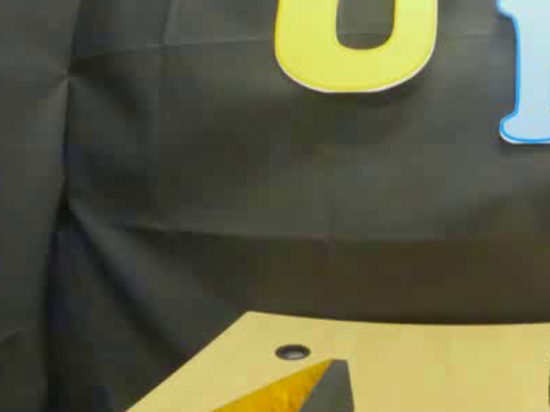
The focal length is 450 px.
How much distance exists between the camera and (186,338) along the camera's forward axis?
921 mm

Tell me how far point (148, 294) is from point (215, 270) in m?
0.206

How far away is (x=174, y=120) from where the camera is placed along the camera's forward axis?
860 millimetres

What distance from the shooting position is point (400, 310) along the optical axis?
736 mm

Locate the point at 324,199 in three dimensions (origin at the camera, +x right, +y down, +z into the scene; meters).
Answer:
(0.086, -0.013, 0.758)

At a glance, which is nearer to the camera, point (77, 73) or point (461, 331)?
point (461, 331)

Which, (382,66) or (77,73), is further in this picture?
(77,73)

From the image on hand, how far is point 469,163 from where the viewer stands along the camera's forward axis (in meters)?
0.656

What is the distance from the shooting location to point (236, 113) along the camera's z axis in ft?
2.641

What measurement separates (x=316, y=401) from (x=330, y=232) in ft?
2.109

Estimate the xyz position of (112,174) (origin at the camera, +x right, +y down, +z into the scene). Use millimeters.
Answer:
(-374, -66, 939)

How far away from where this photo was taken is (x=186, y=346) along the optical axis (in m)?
0.926

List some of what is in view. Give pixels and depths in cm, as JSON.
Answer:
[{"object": "wooden desktop", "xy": [445, 389], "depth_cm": 50.9}]

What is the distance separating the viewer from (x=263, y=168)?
0.795m

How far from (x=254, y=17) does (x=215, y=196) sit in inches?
15.37

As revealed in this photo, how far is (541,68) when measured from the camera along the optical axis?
588 millimetres

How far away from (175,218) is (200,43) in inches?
15.42
